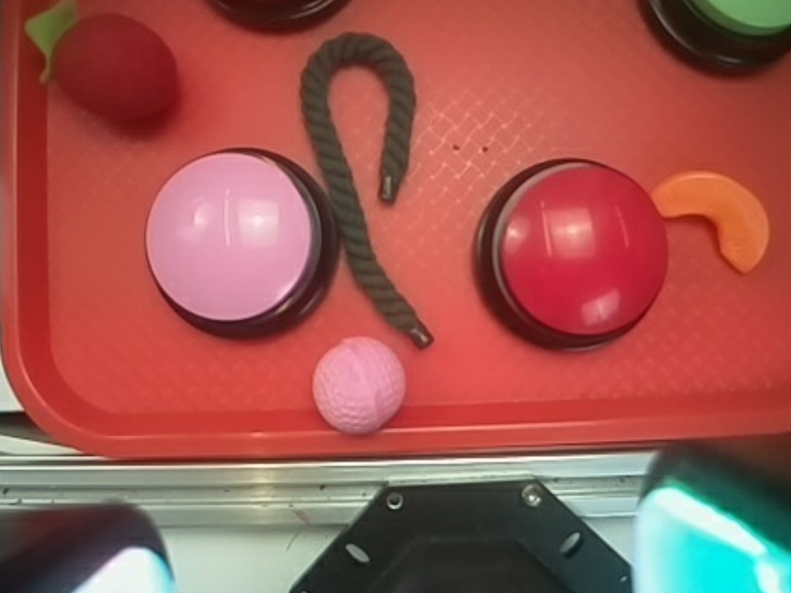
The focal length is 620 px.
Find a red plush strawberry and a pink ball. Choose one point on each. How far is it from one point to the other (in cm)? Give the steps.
Red plush strawberry: at (120, 68), depth ≈ 25.6 cm
Pink ball: at (359, 382), depth ≈ 25.5 cm
Difference in the image plane ≈ 16.8 cm
Depth difference = 25.6 − 25.5 = 0.1 cm
Distance = √(difference in the image plane² + depth difference²) = √(16.8² + 0.1²) = 16.8 cm
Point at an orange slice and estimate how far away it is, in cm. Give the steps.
Pixel: (720, 214)
Opposite edges: (669, 176), (767, 248)
Size in the image = √((767 − 669)² + (248 − 176)²) = 122 px
Physical size ≈ 5.8 cm
Depth = focal length × physical size ÷ size in the image = 620 × 5.8 ÷ 122 = 29.5 cm
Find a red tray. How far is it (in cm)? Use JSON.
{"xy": [444, 397], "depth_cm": 28.5}
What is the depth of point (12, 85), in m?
0.277
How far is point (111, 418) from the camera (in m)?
0.283
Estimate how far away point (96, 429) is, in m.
0.278
